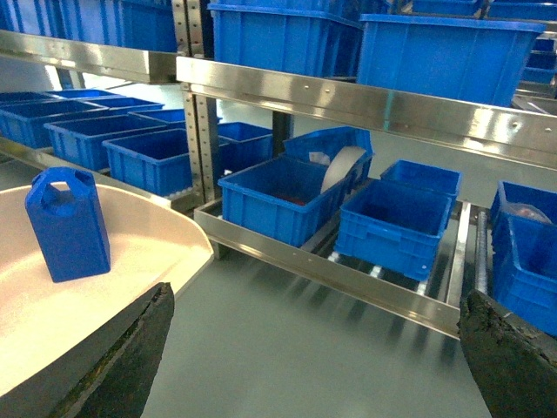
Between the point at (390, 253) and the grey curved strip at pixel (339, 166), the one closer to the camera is the point at (390, 253).
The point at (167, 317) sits 11 centimetres from the camera.
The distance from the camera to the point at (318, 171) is 154 centimetres.
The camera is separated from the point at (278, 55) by 91 centimetres.
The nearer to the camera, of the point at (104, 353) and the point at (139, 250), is the point at (104, 353).
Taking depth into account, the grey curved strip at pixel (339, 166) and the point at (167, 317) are 139 centimetres apart.
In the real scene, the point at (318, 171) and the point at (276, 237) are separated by 46 centimetres, point to point.
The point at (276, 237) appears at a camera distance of 121 centimetres.
